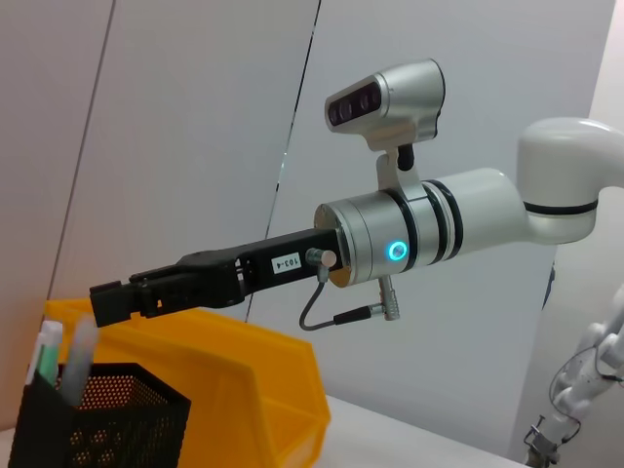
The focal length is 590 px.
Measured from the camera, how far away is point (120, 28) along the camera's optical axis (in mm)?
523

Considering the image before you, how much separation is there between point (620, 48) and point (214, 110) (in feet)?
7.12

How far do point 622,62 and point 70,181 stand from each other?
2.37 m

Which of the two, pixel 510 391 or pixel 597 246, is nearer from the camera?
pixel 510 391

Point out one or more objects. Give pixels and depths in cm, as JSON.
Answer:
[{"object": "pen holder", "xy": [98, 425], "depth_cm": 31.5}]

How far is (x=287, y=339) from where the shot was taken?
1.786 feet

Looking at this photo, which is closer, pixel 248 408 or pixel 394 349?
pixel 248 408

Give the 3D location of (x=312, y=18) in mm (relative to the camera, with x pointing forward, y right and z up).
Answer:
(868, 10, 318)

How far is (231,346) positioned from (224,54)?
33.6 centimetres

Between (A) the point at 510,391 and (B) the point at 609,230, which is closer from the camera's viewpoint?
(A) the point at 510,391

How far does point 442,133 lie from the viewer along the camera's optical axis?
83.3 cm

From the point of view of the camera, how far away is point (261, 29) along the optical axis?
0.74 m

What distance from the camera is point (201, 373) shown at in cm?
42.6

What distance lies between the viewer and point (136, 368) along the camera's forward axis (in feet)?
1.31

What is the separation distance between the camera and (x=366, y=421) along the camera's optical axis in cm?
74.6

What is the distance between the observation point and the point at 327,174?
871 mm

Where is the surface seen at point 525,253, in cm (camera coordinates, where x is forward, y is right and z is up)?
(80.4, 29.5, -2.2)

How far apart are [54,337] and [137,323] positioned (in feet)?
0.80
